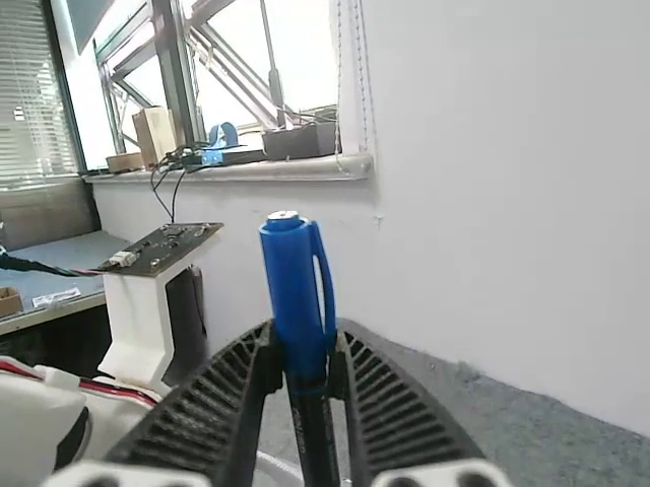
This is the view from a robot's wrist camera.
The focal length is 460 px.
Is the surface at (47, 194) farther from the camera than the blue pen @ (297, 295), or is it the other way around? The surface at (47, 194), by depth.
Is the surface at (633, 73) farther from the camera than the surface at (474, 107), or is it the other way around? The surface at (474, 107), by depth.
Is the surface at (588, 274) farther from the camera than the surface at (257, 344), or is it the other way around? The surface at (588, 274), by depth.
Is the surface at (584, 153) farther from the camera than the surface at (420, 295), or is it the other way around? The surface at (420, 295), by depth.
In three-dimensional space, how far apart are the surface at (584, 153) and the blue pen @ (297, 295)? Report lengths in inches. 16.3 in or so.
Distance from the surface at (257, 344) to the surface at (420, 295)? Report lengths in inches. ~21.7 in
